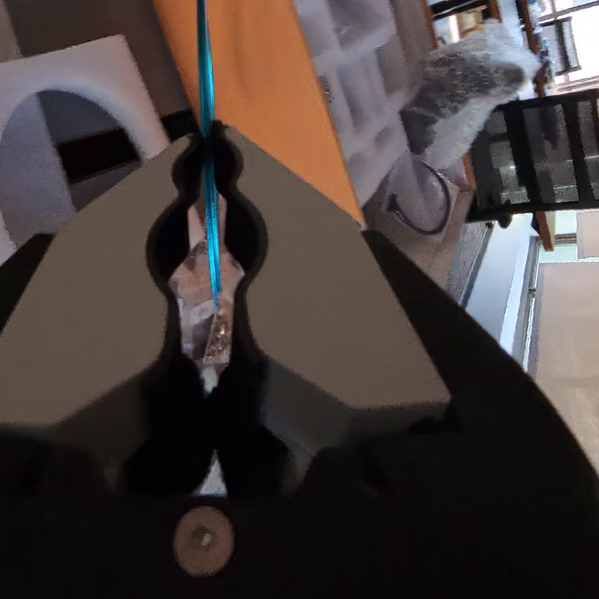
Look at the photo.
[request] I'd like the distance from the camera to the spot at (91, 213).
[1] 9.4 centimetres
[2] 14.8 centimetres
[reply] [1] 9.4 centimetres
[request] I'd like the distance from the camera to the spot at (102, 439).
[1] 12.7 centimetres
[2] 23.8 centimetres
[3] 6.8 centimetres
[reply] [3] 6.8 centimetres
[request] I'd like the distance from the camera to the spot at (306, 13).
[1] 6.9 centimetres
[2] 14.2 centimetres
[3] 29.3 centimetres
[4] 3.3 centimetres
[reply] [3] 29.3 centimetres
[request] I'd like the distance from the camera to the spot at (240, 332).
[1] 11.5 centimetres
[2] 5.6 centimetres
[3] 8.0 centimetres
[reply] [3] 8.0 centimetres
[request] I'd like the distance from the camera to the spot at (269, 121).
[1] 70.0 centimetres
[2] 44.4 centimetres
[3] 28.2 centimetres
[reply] [3] 28.2 centimetres
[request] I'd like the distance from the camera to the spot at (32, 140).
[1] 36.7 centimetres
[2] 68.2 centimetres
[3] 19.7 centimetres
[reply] [3] 19.7 centimetres
